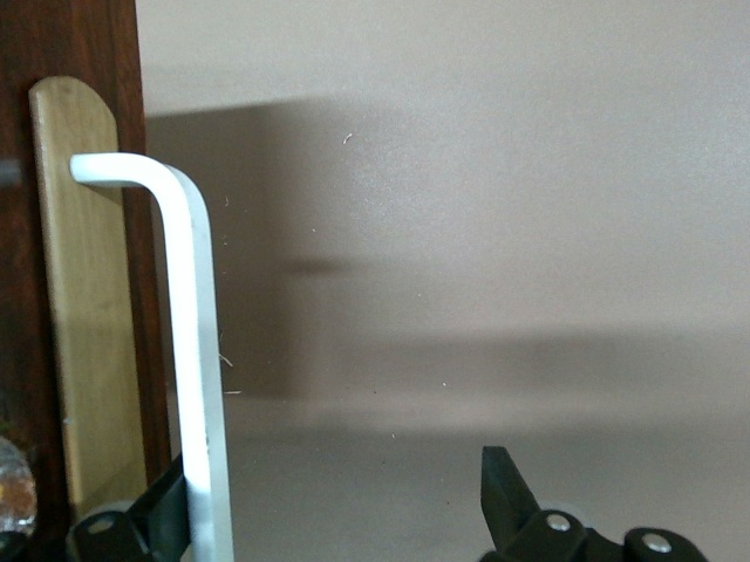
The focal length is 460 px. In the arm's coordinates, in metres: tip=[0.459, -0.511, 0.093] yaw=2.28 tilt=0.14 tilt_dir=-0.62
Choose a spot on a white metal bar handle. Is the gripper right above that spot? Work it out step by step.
White metal bar handle: at (118, 169)
Going straight down, the gripper lands at: (384, 370)
Error right in the picture: about -0.051 m
Error up in the picture: about 0.098 m
Picture right, in the arm's axes = (cos(yaw), sin(yaw)) = (cos(2.28), sin(2.28)) = (-0.651, 0.759)
Picture up, in the arm's axes = (-sin(yaw), cos(yaw)) = (-0.759, -0.651)
Move = error right * picture right + error up * picture up = -0.051 * (-0.651, 0.759) + 0.098 * (-0.759, -0.651) = (-0.041, -0.103) m
Target = tip + move = (0.459, -0.511) + (-0.041, -0.103) = (0.418, -0.614) m
Distance to move = sqrt((-0.041)^2 + (-0.103)^2) = 0.111 m
Lined up (within 0.02 m)? 0.111 >= 0.02, so no
